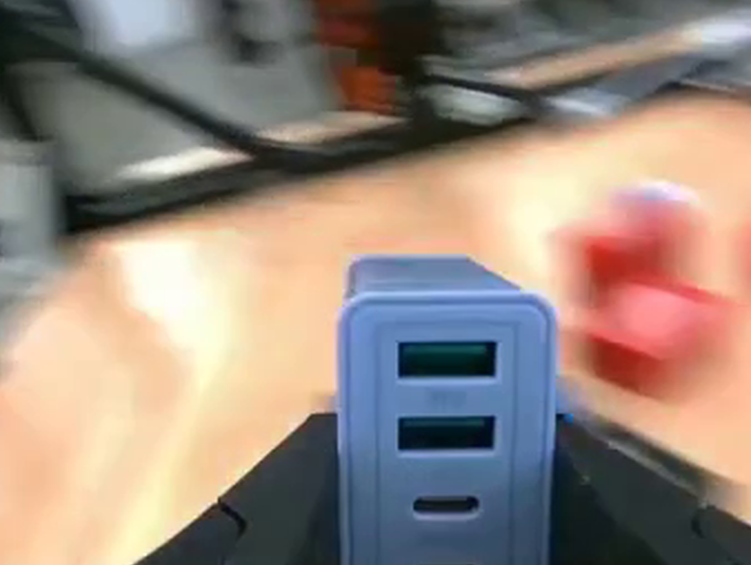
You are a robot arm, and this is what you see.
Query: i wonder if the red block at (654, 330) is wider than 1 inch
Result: Yes.
